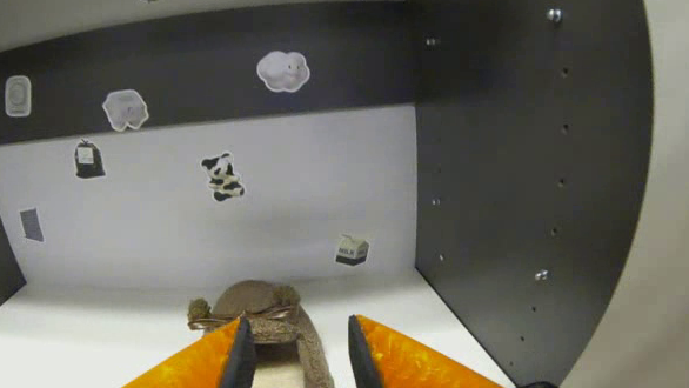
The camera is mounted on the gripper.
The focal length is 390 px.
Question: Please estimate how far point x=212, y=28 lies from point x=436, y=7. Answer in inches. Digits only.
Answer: 8.4

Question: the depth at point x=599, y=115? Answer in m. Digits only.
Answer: 0.148

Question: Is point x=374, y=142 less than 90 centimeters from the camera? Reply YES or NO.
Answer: YES

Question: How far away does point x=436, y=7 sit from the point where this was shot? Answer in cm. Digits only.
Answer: 27.9

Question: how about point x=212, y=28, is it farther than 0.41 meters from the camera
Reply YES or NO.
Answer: NO

